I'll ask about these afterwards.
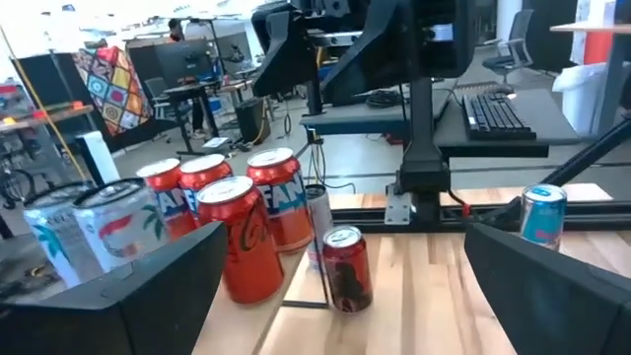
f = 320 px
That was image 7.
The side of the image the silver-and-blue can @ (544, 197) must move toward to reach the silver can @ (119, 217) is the left.
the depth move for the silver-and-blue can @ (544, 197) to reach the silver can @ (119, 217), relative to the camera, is closer
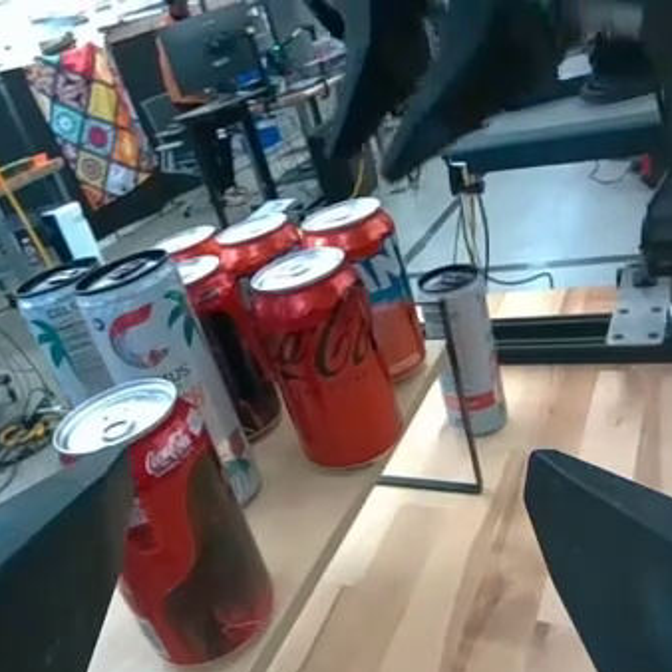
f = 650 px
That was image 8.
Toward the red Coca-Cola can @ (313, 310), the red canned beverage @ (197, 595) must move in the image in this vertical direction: up.
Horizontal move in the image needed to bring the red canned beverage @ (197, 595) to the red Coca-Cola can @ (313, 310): right.
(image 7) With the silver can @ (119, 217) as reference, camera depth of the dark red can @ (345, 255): farther.
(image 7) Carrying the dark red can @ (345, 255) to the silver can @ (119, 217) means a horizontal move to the left in the frame.
